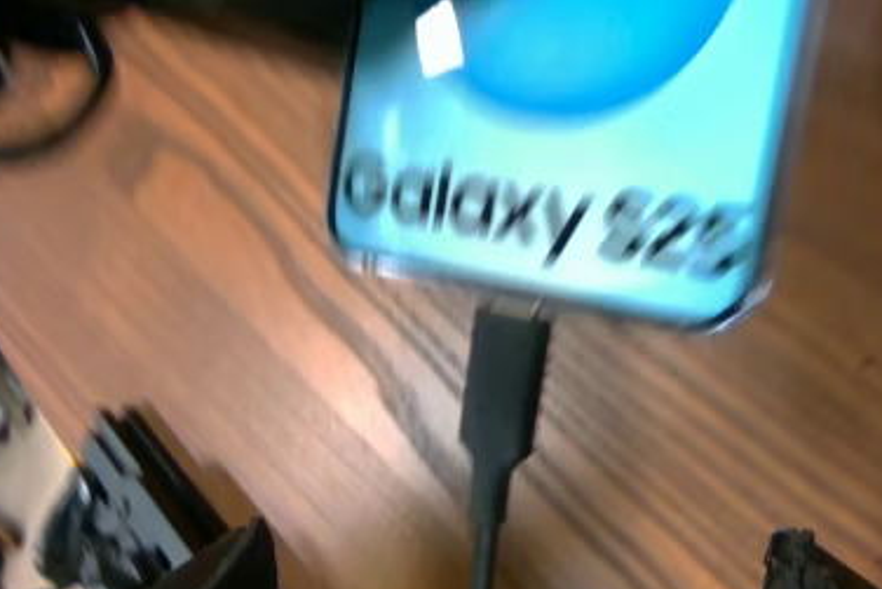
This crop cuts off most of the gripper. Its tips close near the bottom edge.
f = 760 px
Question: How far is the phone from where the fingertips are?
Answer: About 6.7 cm

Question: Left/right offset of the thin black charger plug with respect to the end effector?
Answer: 0.2 cm to the left

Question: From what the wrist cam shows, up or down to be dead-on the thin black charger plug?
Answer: Up

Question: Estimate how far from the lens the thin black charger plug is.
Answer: About 12.2 cm

